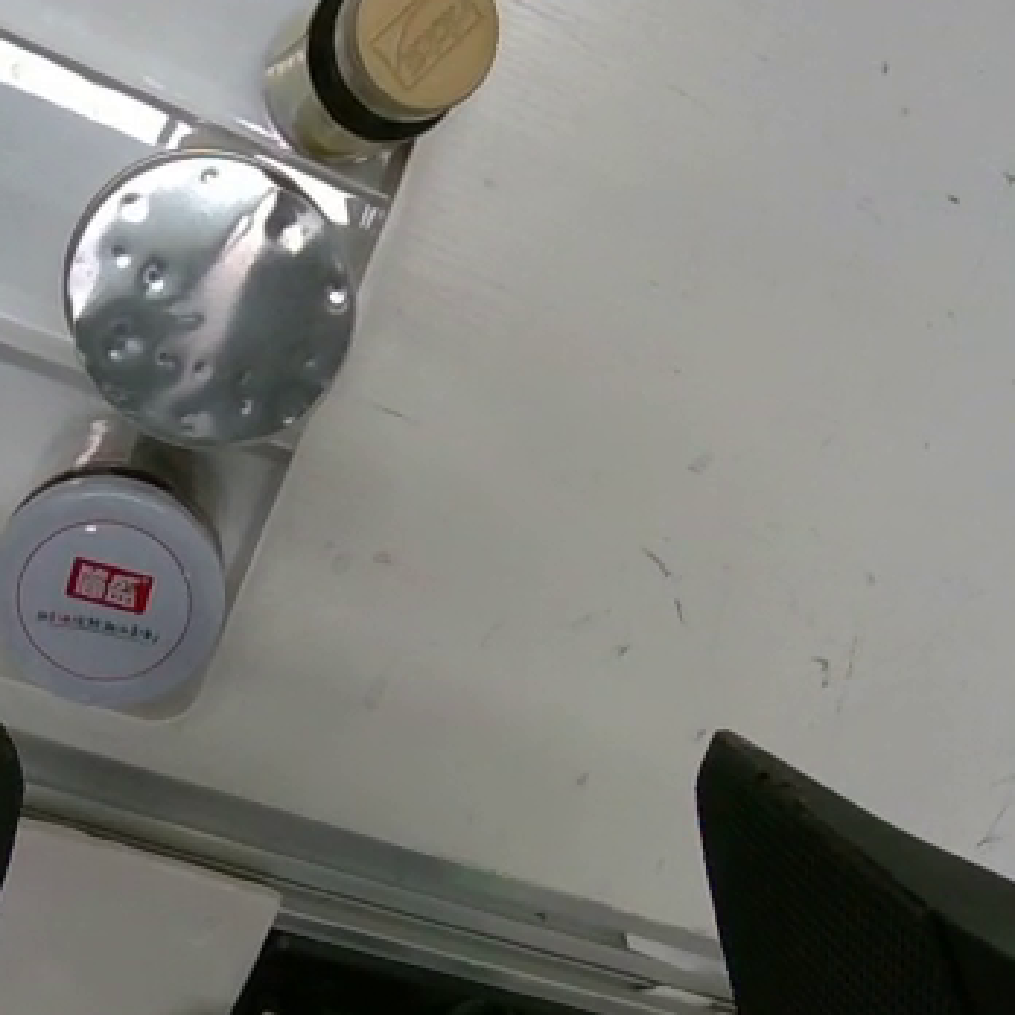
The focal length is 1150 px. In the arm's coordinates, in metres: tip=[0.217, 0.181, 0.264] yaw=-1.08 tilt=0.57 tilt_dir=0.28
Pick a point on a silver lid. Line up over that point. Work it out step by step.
Silver lid: pixel (208, 298)
Going straight down, the gripper lands at: (285, 435)
Gap right in the picture ≈ -0.019 m
Gap up in the picture ≈ 0.052 m
Picture right, in the arm's axes = (cos(yaw), sin(yaw)) = (cos(-1.08), sin(-1.08)) = (0.471, -0.882)
Picture up, in the arm's axes = (-sin(yaw), cos(yaw)) = (0.882, 0.471)
Move = gap right × picture right + gap up × picture up = -0.019 × (0.471, -0.882) + 0.052 × (0.882, 0.471) = (0.037, 0.041) m
Target = tip + move = (0.217, 0.181) + (0.037, 0.041) = (0.254, 0.222) m
Distance to move = √(0.037² + 0.041²) = 0.055 m
Lined up already (within 0.02 m)? 0.055 ≥ 0.02, so no
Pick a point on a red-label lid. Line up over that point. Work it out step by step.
Red-label lid: pixel (106, 587)
Going straight down, the gripper lands at: (285, 435)
Gap right in the picture ≈ -0.050 m
Gap up in the picture ≈ -0.023 m
Picture right, in the arm's axes = (cos(yaw), sin(yaw)) = (cos(-1.08), sin(-1.08)) = (0.471, -0.882)
Picture up, in the arm's axes = (-sin(yaw), cos(yaw)) = (0.882, 0.471)
Move = gap right × picture right + gap up × picture up = -0.050 × (0.471, -0.882) + (-0.023) × (0.882, 0.471) = (-0.044, 0.033) m
Target = tip + move = (0.217, 0.181) + (-0.044, 0.033) = (0.173, 0.214) m
Distance to move = √((-0.044)² + 0.033²) = 0.055 m
Lined up already (within 0.02 m)? 0.055 ≥ 0.02, so no
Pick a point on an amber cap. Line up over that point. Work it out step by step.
Amber cap: pixel (403, 33)
Going straight down, the gripper lands at: (285, 435)
Gap right in the picture ≈ 0.018 m
Gap up in the picture ≈ 0.099 m
Picture right, in the arm's axes = (cos(yaw), sin(yaw)) = (cos(-1.08), sin(-1.08)) = (0.471, -0.882)
Picture up, in the arm's axes = (-sin(yaw), cos(yaw)) = (0.882, 0.471)
Move = gap right × picture right + gap up × picture up = 0.018 × (0.471, -0.882) + 0.099 × (0.882, 0.471) = (0.096, 0.031) m
Target = tip + move = (0.217, 0.181) + (0.096, 0.031) = (0.313, 0.212) m
Distance to move = √(0.096² + 0.031²) = 0.101 m
Lined up already (within 0.02 m)? 0.101 ≥ 0.02, so no
